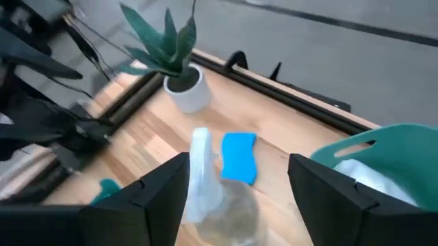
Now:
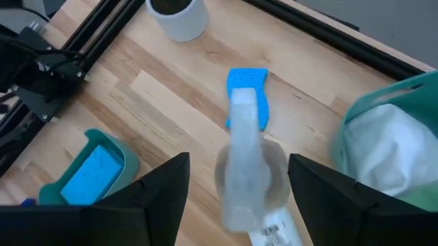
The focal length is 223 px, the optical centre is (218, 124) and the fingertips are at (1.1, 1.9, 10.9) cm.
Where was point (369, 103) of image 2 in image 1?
[332, 156]
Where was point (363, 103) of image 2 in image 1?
[325, 155]
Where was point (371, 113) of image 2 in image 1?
[338, 167]
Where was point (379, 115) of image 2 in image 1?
[345, 168]
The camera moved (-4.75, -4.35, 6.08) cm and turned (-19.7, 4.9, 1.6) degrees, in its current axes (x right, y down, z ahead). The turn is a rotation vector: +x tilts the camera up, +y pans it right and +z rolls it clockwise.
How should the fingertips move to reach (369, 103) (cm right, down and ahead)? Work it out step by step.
In image 1: (332, 156)
Lens distortion: small
With the camera's turn undone = (332, 156) rotated by (19.7, -4.9, -1.6) degrees = (310, 76)
Shift in x = 310 − 369 = -59 px
Pixels from centre = 310 − 218 = 92 px
Depth = (focal length × move right − pixels from centre × move ahead) / shift = (223 × (-4.75) − 92 × 6.08) / (-59) = (-1059.25 − 559.36) / (-59) = -1618.61 / (-59) = 27.4 cm
Right of the camera ≈ 18.7 cm
Down from the camera ≈ -2.6 cm
From the fingertips = (right, down, depth) − fingertips = (18.7, -2.6, 27.4) − (1.1, 1.9, 10.9) = (17.6, -4.5, 16.5) cm
Between the fingers? no
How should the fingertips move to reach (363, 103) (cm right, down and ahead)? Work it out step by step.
In image 1: (325, 155)
Lens distortion: small
With the camera's turn undone = (325, 155) rotated by (19.7, -4.9, -1.6) degrees = (303, 75)
Shift in x = 303 − 363 = -60 px
Pixels from centre = 303 − 218 = 85 px
Depth = (focal length × move right − pixels from centre × move ahead) / shift = (223 × (-4.75) − 85 × 6.08) / (-60) = (-1059.25 − 516.8) / (-60) = -1576.05 / (-60) = 26.3 cm
Right of the camera = (x − centre x) × depth / focal length = (363 − 218) × 26.3 / 223 = 17.1 cm
Down from the camera = (y − centre y) × depth / focal length = (103 − 124) × 26.3 / 223 = -2.5 cm
From the fingertips = (right, down, depth) − fingertips = (17.1, -2.5, 26.3) − (1.1, 1.9, 10.9) = (16.0, -4.4, 15.4) cm
Between the fingers? no
